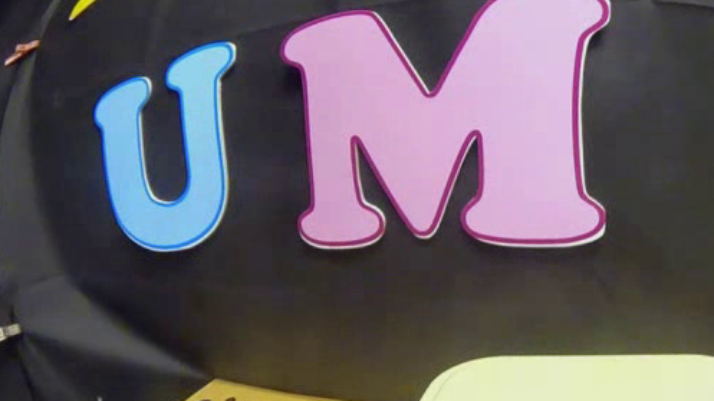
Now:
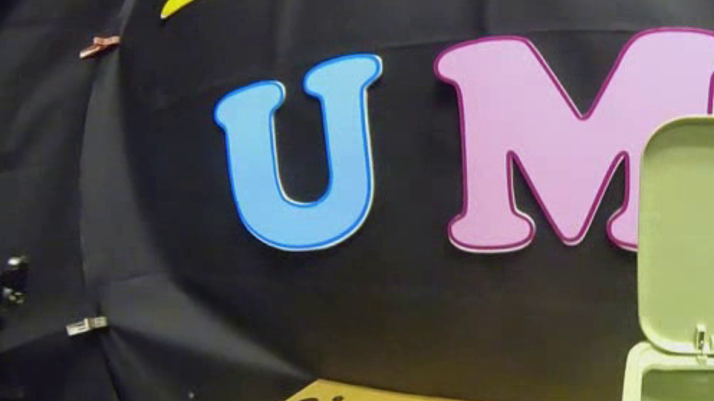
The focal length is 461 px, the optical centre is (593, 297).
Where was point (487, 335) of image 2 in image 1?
[353, 337]
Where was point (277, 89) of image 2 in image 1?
[145, 85]
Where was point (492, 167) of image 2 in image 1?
[336, 155]
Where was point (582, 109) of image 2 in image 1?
[430, 86]
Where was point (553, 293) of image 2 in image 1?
[417, 291]
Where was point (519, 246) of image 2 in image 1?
[369, 241]
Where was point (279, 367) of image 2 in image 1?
[177, 368]
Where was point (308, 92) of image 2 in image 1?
[169, 86]
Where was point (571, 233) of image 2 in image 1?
[422, 225]
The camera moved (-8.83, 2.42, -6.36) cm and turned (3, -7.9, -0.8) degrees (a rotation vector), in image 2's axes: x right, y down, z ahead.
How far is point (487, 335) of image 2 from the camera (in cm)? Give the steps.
Match in image 1: (353, 337)
Lens distortion: too large to triangulate
Depth ≈ 65.0 cm
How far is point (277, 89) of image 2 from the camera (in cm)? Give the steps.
Match in image 1: (145, 85)
Lens distortion: too large to triangulate
Depth ≈ 47.9 cm
